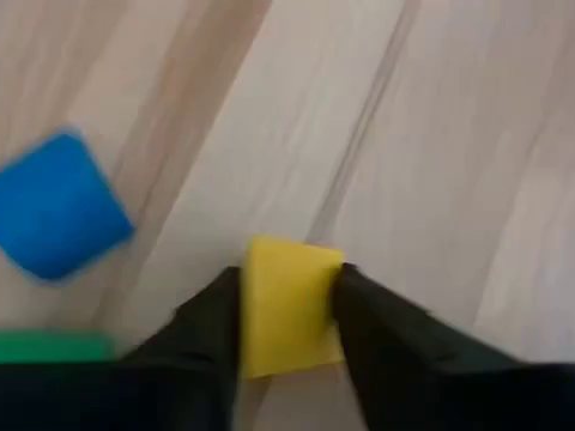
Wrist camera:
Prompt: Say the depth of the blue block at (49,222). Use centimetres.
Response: ~8.3 cm

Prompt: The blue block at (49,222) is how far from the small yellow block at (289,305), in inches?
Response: ~2.3 in

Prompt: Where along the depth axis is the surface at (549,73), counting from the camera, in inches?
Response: ~4.3 in

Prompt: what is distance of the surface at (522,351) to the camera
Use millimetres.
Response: ~96 mm

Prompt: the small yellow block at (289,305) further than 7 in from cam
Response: nope

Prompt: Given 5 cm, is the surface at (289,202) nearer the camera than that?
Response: nope

